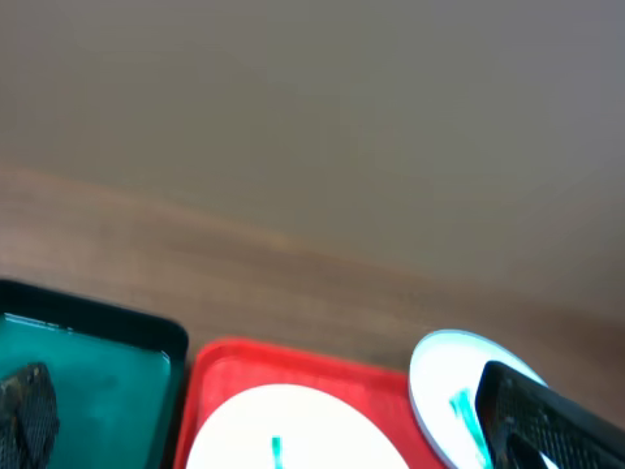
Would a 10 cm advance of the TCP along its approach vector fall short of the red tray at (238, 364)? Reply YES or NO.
YES
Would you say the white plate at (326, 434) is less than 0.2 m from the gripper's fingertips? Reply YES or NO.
NO
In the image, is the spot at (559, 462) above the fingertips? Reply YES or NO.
NO.
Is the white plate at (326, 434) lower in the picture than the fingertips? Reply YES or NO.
YES.
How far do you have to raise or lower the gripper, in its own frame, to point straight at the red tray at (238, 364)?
Go 21.9 cm down.
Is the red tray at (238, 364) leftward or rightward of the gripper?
The red tray at (238, 364)? left.
